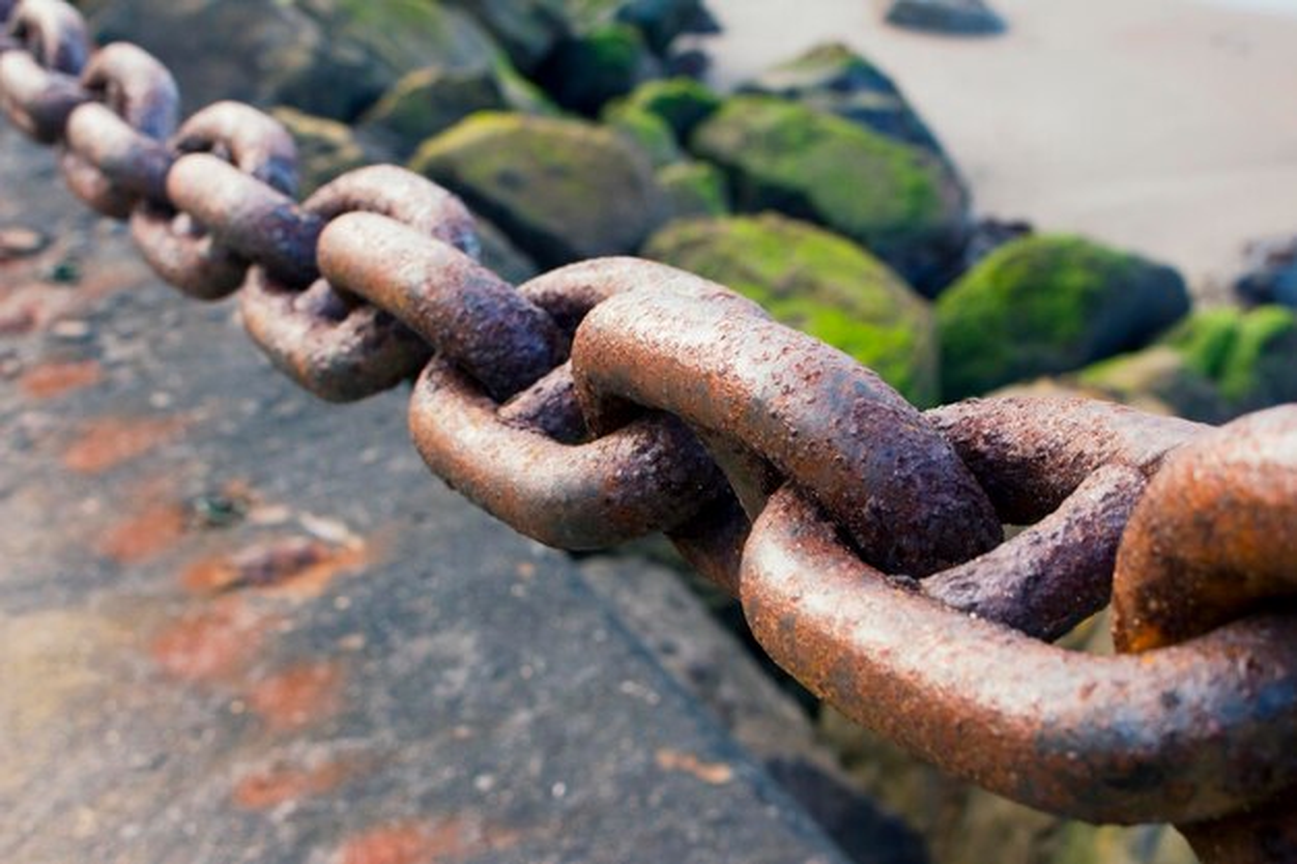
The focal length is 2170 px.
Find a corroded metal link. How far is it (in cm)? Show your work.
Pixel: (788, 421)
Opposite edges: (593, 313), (999, 537)
Span in the image = √((999 − 593)² + (537 − 313)²) = 464 px
Physical span ≈ 19.9 cm
Distance = focal length × physical span ÷ span in the image = 2170 × 19.9 ÷ 464 = 93.1 cm
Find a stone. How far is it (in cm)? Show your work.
Pixel: (815, 291)
Opposite edges: (674, 222), (935, 353)
Span in the image = √((935 − 674)² + (353 − 222)²) = 292 px
Physical span ≈ 41.1 cm
Distance = focal length × physical span ÷ span in the image = 2170 × 41.1 ÷ 292 = 305.4 cm
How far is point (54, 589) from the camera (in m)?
1.50
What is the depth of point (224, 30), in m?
2.97
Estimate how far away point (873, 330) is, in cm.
291.3
